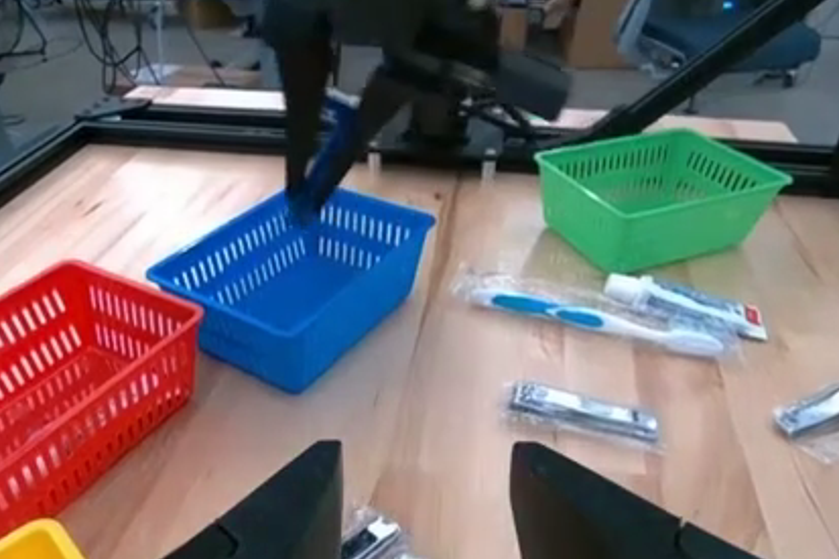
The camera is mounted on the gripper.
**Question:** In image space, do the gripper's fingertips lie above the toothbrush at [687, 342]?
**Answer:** No

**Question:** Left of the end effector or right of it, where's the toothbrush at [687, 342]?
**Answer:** Right

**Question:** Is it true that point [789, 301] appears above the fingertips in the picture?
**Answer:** Yes

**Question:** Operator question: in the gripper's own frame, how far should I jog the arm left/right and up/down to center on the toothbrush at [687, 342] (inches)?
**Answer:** Right 7.2 in and down 2.8 in

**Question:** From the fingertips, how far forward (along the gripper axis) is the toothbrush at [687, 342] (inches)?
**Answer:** Roughly 11.2 in

